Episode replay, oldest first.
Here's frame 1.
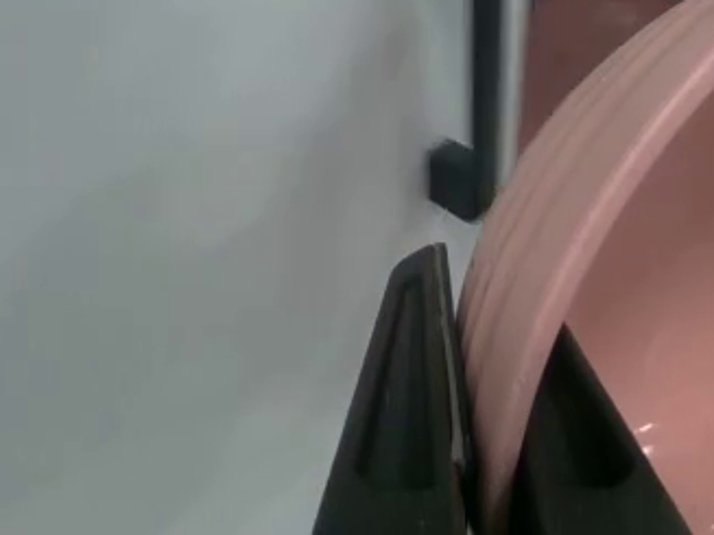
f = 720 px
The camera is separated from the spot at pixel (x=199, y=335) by 18.3 centimetres.
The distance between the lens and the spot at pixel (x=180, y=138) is 14.7 centimetres.
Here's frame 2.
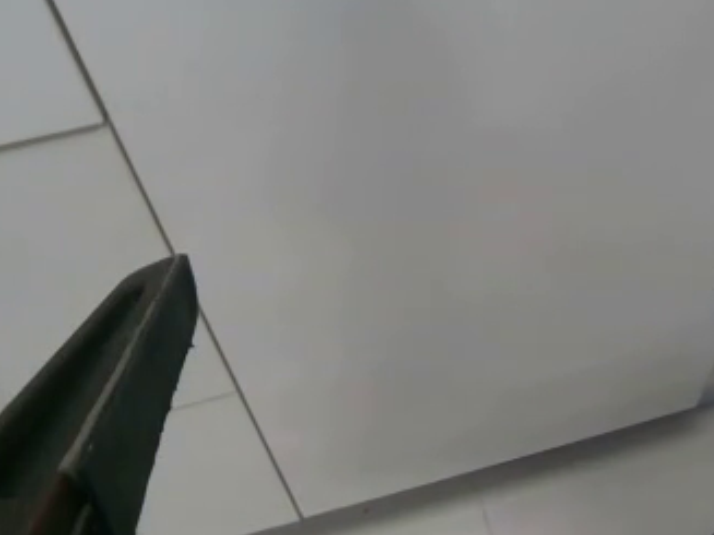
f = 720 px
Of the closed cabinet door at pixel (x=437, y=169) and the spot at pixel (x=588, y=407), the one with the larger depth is the spot at pixel (x=588, y=407).
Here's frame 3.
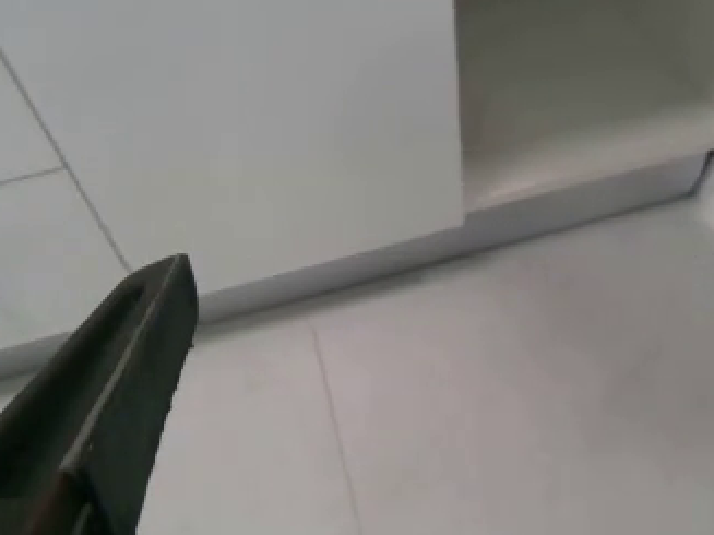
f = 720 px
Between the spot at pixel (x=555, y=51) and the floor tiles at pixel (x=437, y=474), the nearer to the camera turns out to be the floor tiles at pixel (x=437, y=474).
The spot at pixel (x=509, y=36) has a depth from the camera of 107.5 centimetres.
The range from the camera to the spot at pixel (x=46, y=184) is 70.5 centimetres.
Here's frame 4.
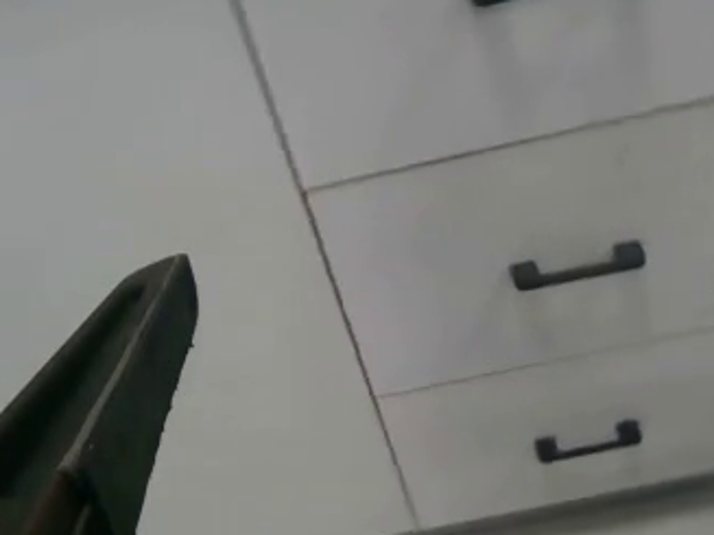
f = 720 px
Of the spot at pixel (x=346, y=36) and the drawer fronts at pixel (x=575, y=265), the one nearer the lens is the spot at pixel (x=346, y=36).
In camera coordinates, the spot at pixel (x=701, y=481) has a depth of 82.1 centimetres.
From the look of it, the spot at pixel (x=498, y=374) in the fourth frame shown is 61.1 centimetres from the camera.
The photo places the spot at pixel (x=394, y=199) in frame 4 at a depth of 49.6 centimetres.
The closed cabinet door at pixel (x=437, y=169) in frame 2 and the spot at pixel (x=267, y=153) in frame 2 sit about 8.7 centimetres from each other.
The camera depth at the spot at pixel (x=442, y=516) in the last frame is 73.9 centimetres.
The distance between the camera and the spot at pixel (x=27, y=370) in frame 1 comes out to 15.3 centimetres.
